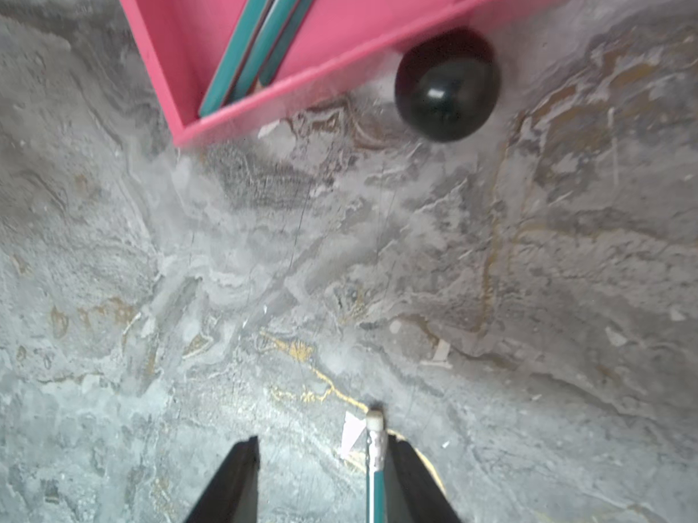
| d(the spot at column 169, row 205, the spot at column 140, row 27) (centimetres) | 9.3 |
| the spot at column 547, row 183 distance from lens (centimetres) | 15.0 |
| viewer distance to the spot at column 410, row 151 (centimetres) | 16.2 |
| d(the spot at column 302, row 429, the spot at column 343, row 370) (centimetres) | 3.2 |
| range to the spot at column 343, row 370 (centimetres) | 16.9 |
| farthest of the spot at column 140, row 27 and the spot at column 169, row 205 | spot at column 169, row 205 |
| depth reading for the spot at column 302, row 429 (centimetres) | 17.3 |
